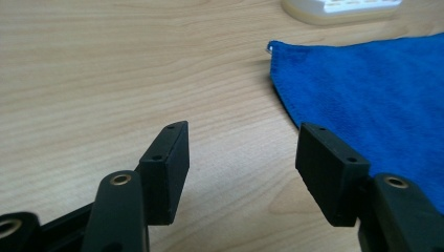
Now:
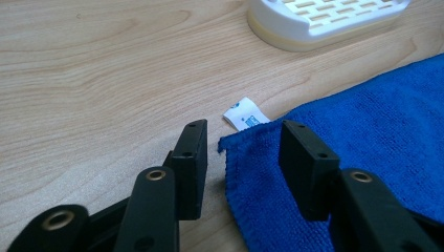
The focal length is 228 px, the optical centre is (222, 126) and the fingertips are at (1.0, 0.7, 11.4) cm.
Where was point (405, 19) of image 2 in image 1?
[401, 15]
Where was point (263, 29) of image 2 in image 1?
[291, 7]
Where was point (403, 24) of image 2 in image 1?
[399, 18]
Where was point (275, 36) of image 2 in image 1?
[300, 11]
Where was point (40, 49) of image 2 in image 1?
[156, 8]
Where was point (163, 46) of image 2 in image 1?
[227, 13]
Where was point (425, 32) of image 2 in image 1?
[417, 23]
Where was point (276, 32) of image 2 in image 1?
[300, 8]
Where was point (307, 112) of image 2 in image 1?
[321, 51]
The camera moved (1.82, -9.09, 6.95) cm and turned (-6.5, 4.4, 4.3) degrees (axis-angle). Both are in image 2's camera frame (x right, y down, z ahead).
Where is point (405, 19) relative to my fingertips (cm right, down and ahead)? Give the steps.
Same point in image 1: (401, 15)
Lens distortion: small
Corrected for the turn = (401, 15) rotated by (6.5, -4.4, -4.3) degrees = (375, -25)
Shift in y = -25 - 19 = -44 px
Pixels from centre = -25 - 126 = -151 px
Depth = (focal length * move down - pixels from centre * move ahead) / shift = (228 * (-9.09) - (-151) * 6.95) / (-44) = (-2072.52 - (-1049.45)) / (-44) = -1023.07 / (-44) = 23.3 cm
Right of the camera ≈ 19.0 cm
Down from the camera ≈ -11.0 cm
Offset = (right, down, depth) - fingertips = (19.0, -11.0, 23.3) - (1.0, 0.7, 11.4) = (18.0, -11.7, 11.9) cm
Between the fingers? no
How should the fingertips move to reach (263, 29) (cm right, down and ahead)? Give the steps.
Same point in image 1: (291, 7)
Lens distortion: small
Corrected for the turn = (291, 7) rotated by (6.5, -4.4, -4.3) degrees = (266, -30)
Shift in y = -30 - 29 = -59 px
Pixels from centre = -30 - 126 = -156 px
Depth = (focal length * move down - pixels from centre * move ahead) / shift = (228 * (-9.09) - (-156) * 6.95) / (-59) = (-2072.52 - (-1084.2)) / (-59) = -988.32 / (-59) = 16.8 cm
Right of the camera = (x - centre x) * depth / focal length = (263 - 222) * 16.8 / 228 = 3.0 cm
Down from the camera = (y - centre y) * depth / focal length = (29 - 126) * 16.8 / 228 = -7.1 cm
Offset = (right, down, depth) - fingertips = (3.0, -7.1, 16.8) - (1.0, 0.7, 11.4) = (2.0, -7.8, 5.4) cm
Between the fingers? no
